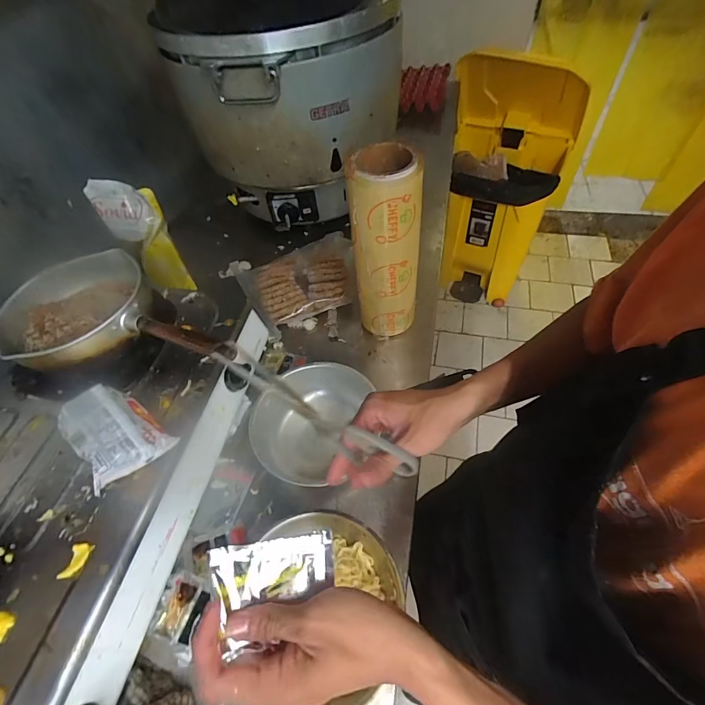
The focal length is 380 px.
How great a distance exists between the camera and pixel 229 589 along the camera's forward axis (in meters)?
0.27

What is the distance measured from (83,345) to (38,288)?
0.18 meters

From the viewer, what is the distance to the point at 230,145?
0.69 metres

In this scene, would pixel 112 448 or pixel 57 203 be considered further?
pixel 57 203

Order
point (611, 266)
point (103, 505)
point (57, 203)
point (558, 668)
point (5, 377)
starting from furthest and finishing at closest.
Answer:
1. point (611, 266)
2. point (57, 203)
3. point (5, 377)
4. point (103, 505)
5. point (558, 668)

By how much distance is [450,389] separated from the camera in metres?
0.37

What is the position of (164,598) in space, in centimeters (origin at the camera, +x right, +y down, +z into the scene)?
(-23.9, 31.2, 47.9)

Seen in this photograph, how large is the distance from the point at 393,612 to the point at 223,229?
0.89 m

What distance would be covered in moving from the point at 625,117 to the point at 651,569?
2.10 m

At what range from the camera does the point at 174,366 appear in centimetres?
57.1

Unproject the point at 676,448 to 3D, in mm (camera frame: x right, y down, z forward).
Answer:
(166, 49, 194)

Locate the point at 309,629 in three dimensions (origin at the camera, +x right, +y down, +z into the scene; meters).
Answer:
(-0.027, 0.175, 0.239)

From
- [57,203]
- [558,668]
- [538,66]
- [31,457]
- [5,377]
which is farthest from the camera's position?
[538,66]

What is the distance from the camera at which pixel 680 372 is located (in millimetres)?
199

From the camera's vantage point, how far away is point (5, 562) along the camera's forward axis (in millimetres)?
419

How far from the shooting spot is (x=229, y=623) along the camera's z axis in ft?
0.84

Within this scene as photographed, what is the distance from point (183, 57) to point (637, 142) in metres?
1.99

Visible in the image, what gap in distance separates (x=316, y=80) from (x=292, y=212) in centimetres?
24.6

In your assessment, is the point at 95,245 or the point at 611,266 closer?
the point at 95,245

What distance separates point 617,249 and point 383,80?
5.335ft

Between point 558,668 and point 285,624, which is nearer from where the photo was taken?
point 285,624

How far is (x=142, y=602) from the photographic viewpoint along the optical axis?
443 millimetres

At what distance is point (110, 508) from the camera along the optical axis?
1.481 feet
